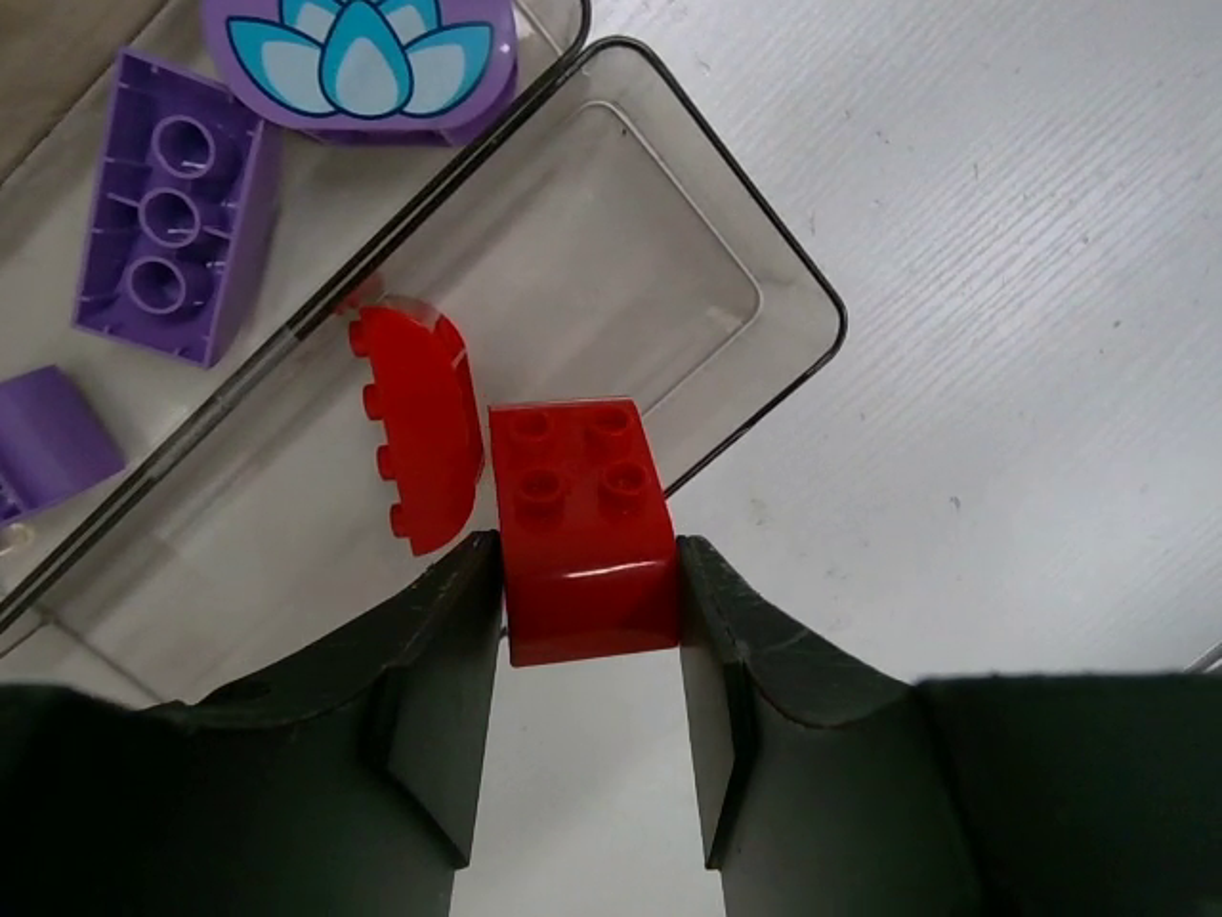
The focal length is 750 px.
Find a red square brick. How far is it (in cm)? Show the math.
Location: (579, 493)
Opposite edges: (501, 537), (670, 521)
Span in pixels = √((670 − 501)² + (537 − 521)²) = 170 px
Actual span ≈ 3.1 cm
Distance = focal length × actual span / span in pixels = 750 × 3.1 / 170 = 13.7 cm
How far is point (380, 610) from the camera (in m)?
0.103
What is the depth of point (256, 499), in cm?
21.6
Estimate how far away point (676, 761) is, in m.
0.258
